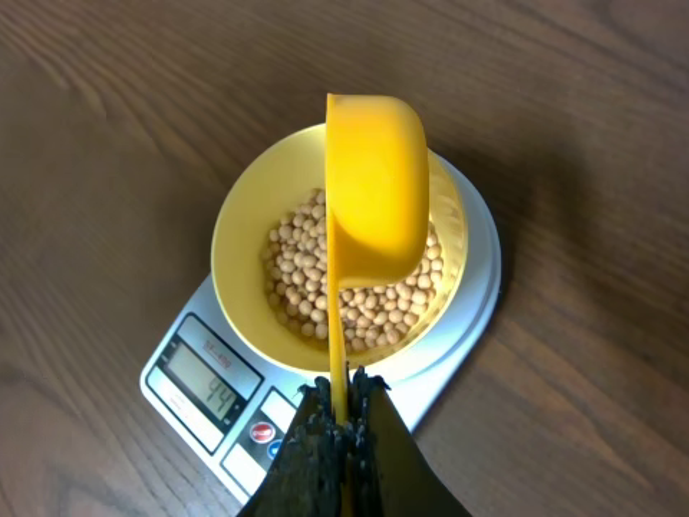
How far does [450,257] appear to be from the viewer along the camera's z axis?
21.5 centimetres

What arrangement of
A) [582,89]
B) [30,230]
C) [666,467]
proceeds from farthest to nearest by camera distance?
[30,230], [582,89], [666,467]

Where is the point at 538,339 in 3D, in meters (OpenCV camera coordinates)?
(0.104, 0.043, 0.252)

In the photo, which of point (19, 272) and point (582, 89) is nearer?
point (582, 89)

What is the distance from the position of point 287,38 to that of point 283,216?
184mm

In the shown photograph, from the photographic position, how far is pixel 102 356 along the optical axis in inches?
12.63

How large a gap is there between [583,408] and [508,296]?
0.067 metres

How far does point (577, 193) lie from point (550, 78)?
8.0 cm

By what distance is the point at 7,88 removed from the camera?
0.437 metres

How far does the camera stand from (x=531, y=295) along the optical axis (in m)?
0.260

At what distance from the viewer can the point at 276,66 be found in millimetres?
356

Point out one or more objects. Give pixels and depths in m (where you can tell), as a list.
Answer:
- bright yellow plastic scoop (376, 181)
- pale yellow bowl (253, 216): 0.241 m

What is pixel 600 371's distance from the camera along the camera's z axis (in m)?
0.240

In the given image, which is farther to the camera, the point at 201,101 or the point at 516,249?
the point at 201,101

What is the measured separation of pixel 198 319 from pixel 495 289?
0.175 m

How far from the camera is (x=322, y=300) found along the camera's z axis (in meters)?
0.236

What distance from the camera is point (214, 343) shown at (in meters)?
0.277

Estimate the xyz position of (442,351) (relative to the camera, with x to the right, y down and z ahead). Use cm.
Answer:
(4.8, 4.5, 22.9)
